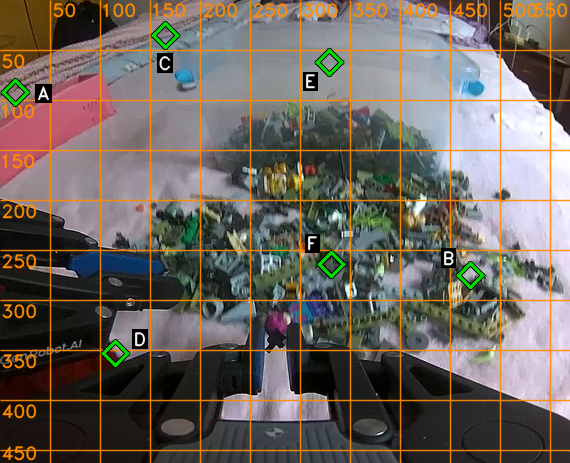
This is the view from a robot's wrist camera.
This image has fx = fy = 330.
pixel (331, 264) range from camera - 246 millimeters
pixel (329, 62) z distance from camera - 249 millimeters
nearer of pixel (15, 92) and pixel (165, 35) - Pixel (15, 92)
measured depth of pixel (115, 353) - 200 millimeters
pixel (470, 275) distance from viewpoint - 235 millimeters
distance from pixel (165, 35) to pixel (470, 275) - 1440 millimeters
